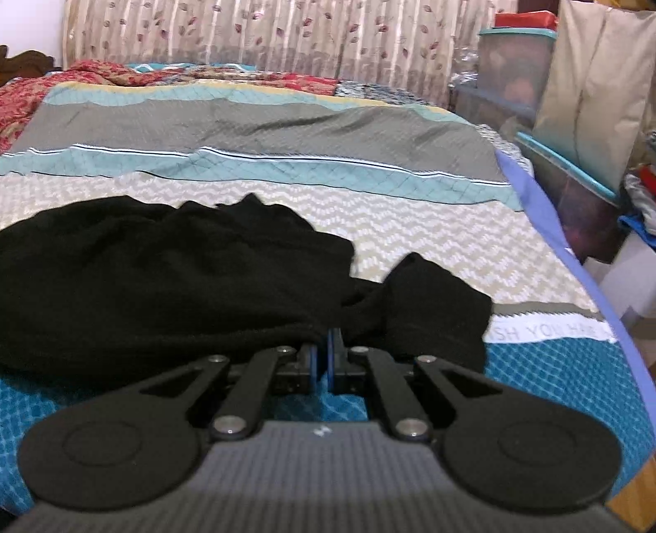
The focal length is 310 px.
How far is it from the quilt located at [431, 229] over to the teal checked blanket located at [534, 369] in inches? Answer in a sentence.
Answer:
Between the quilt located at [431, 229] and the teal checked blanket located at [534, 369], the distance is 8.9 inches.
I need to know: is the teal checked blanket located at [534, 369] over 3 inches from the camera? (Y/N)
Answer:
Y
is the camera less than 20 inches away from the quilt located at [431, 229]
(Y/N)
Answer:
Y
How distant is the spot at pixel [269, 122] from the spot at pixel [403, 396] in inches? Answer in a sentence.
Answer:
Measured in 3D, the distance from the spot at pixel [403, 396] to the spot at pixel [269, 122] is 21.2 inches.
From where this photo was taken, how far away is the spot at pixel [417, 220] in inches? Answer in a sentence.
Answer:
The camera is separated from the spot at pixel [417, 220] by 15.6 inches.
